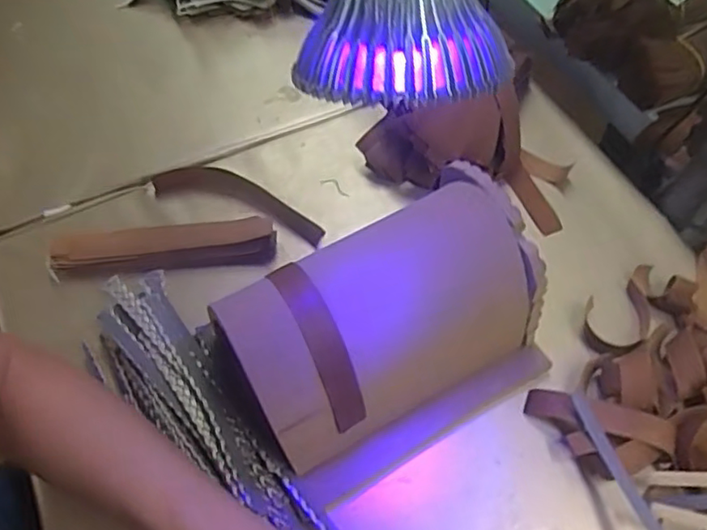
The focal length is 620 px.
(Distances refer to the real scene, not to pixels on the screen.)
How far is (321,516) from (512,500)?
12.7 centimetres

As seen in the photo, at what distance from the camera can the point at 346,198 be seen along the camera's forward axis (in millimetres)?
535

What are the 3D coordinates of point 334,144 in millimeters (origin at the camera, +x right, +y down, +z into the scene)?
(-18, -110, 566)

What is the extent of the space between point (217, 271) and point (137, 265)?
63 mm

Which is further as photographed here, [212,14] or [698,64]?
[212,14]

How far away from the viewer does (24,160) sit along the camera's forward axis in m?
0.64

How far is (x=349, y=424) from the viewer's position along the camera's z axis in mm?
391

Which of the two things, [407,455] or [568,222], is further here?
[568,222]

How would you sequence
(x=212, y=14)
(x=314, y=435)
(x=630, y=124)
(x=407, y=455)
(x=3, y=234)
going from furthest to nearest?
(x=212, y=14) > (x=630, y=124) > (x=3, y=234) > (x=407, y=455) > (x=314, y=435)

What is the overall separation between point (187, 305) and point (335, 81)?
0.32m

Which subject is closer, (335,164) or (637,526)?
(637,526)

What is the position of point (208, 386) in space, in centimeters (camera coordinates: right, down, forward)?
(-9.8, 8.2, 41.9)

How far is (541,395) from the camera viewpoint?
1.438 feet

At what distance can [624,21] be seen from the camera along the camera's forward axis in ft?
1.81

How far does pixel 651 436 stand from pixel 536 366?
0.09 meters

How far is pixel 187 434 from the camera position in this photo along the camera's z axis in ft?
1.33

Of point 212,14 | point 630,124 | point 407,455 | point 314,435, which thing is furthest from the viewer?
point 212,14

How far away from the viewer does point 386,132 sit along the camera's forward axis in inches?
20.50

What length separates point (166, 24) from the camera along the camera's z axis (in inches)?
26.12

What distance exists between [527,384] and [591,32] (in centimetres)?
33.3

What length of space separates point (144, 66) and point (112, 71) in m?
0.04

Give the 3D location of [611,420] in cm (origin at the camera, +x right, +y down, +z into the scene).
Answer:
(17.1, 10.3, 41.3)

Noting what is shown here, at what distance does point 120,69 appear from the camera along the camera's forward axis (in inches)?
26.59
